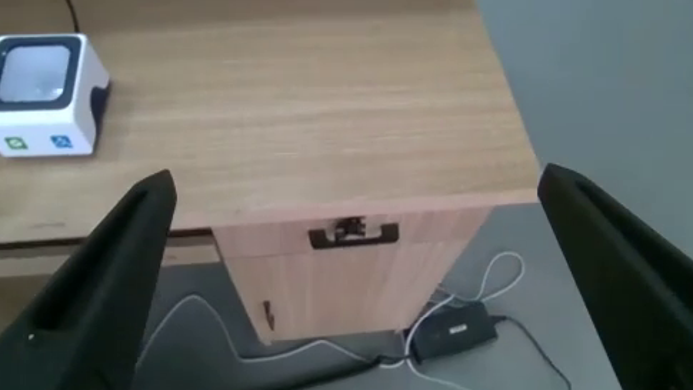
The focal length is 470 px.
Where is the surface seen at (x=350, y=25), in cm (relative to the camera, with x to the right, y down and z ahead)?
(0.5, -19.8, 55.1)

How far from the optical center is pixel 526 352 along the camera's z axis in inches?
45.51

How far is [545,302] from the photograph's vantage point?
121.6 cm

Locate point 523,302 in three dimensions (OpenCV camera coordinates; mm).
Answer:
(451, 273, 1210)

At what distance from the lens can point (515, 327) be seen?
118.0 centimetres

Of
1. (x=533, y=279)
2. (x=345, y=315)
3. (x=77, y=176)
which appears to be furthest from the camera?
(x=533, y=279)

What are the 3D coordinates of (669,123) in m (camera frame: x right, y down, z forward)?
(1.038, -0.230, 1.565)

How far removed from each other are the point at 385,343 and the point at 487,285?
312 mm

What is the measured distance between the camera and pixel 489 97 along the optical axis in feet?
1.778

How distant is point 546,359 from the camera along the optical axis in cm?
115.7

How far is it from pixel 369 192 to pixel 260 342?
77.8cm

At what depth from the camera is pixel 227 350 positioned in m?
1.091

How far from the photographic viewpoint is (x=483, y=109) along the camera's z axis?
0.532m

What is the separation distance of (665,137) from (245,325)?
4.626 ft

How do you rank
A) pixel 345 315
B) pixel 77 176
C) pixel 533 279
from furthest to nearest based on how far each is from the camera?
pixel 533 279 → pixel 345 315 → pixel 77 176

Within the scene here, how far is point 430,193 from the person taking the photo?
46.3 centimetres

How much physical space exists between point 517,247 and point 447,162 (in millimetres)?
887

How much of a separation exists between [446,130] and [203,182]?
0.257m

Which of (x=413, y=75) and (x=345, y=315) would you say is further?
(x=345, y=315)

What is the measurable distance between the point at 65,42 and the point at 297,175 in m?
0.261

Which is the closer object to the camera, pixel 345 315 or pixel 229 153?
pixel 229 153

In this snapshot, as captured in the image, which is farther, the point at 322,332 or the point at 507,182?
the point at 322,332

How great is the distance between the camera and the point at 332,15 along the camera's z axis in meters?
0.553
